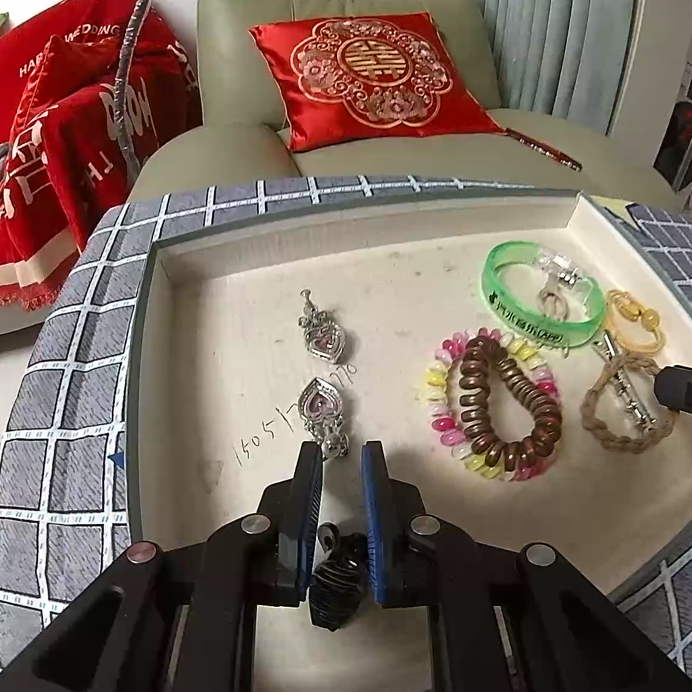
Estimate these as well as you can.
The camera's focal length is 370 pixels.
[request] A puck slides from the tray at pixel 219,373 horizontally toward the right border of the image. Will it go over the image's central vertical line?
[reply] Yes
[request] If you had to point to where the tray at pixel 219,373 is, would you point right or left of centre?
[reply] Left
